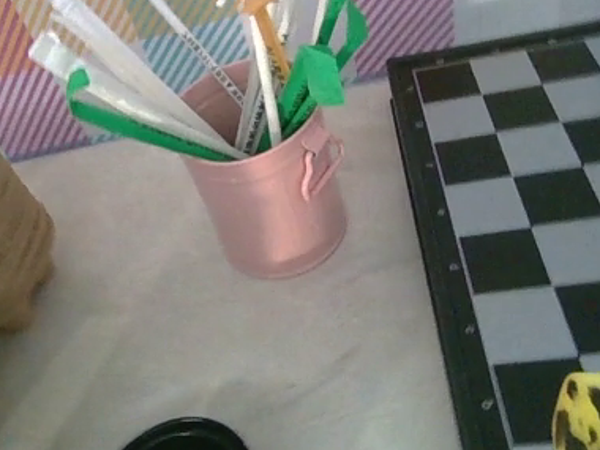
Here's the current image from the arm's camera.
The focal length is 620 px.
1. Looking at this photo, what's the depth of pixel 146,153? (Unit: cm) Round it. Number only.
54
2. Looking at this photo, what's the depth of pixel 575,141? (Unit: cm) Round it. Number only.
40
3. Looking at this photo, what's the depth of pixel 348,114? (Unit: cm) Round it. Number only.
52
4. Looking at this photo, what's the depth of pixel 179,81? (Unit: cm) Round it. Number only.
55
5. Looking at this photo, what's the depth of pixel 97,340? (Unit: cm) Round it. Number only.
42
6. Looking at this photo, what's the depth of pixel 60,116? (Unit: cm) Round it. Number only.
56
